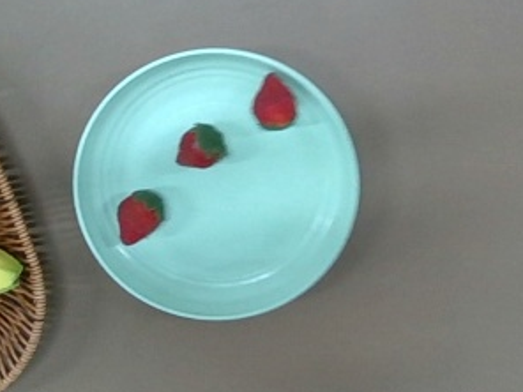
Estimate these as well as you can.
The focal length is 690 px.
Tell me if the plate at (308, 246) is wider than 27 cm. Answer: No.
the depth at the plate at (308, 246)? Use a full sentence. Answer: Measured from the camera, the plate at (308, 246) is 50.5 cm away.
